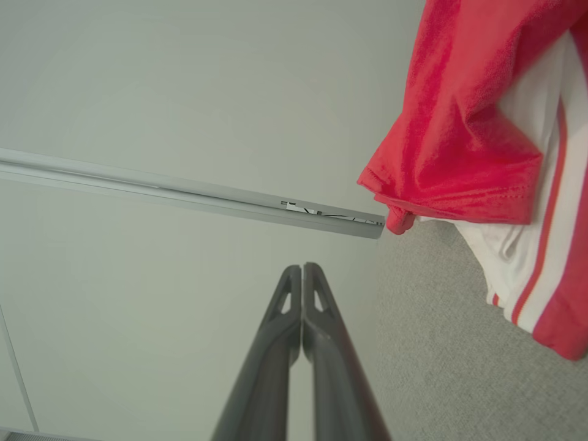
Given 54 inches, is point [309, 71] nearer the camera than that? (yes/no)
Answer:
Yes
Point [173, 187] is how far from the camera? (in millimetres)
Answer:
726
